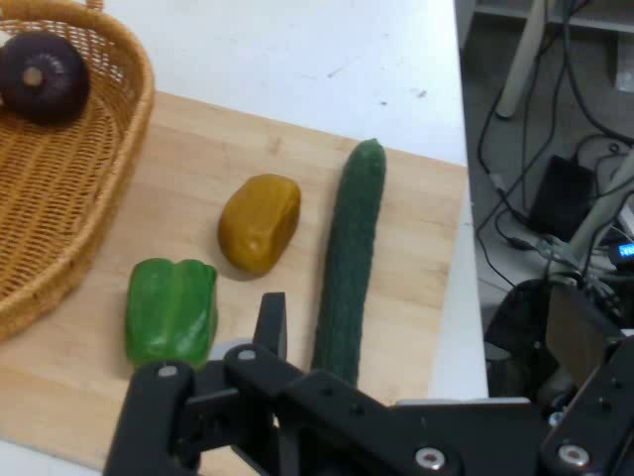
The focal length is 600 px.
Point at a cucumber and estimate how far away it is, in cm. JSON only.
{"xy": [349, 261], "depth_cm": 47.7}
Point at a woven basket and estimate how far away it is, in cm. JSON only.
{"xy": [68, 188], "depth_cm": 54.0}
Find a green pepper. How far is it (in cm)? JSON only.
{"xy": [170, 310], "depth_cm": 41.7}
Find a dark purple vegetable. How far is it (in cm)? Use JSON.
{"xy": [43, 76], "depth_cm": 53.2}
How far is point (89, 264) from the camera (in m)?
0.480
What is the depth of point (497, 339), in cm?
101.4
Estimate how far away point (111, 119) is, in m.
0.590
